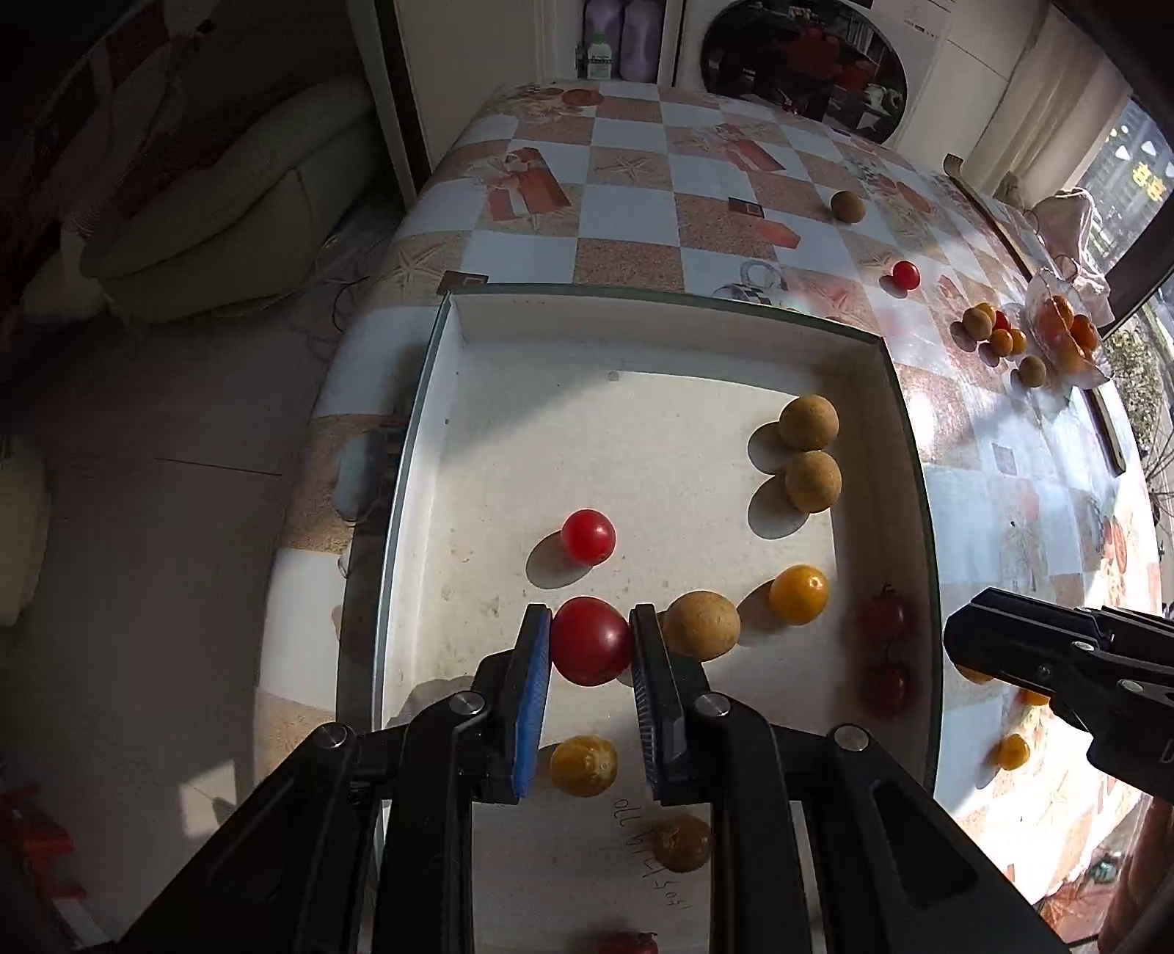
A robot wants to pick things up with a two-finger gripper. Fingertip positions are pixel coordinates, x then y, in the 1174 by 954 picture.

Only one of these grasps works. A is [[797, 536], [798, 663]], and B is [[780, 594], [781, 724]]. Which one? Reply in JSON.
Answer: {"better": "A", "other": "finger_hits_object"}

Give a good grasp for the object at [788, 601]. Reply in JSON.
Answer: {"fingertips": [[776, 545], [803, 652]]}

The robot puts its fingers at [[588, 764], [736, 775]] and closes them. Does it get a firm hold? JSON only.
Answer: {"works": false, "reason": "finger_hits_object"}

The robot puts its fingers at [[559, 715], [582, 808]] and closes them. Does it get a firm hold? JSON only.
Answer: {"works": true}

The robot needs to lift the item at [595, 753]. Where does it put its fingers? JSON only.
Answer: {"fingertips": [[522, 757], [643, 760]]}

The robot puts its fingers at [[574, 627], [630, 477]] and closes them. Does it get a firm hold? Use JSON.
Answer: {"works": true}

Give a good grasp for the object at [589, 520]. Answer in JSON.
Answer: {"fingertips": [[534, 537], [641, 550]]}

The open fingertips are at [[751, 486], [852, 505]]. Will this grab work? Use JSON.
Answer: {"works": true}

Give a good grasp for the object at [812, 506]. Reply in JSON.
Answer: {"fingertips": [[759, 492], [845, 488]]}

